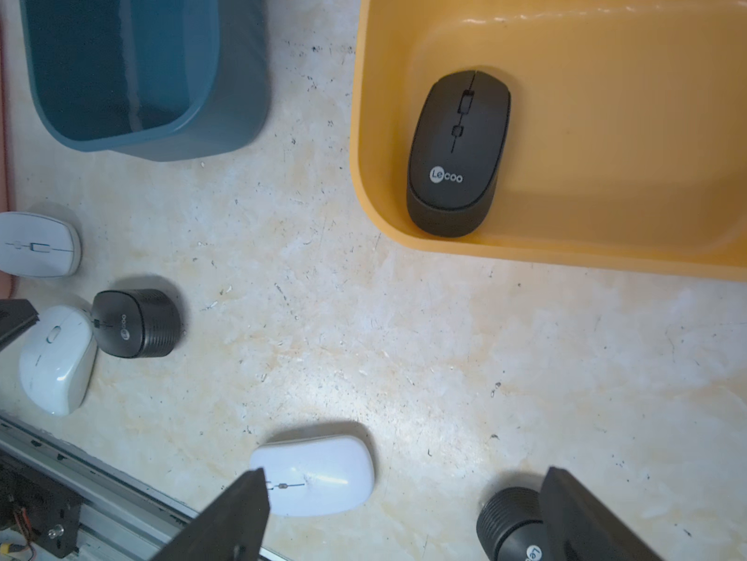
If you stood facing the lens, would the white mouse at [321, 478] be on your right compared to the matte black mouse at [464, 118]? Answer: Yes.
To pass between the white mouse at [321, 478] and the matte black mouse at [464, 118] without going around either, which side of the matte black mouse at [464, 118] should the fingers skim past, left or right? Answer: Left.
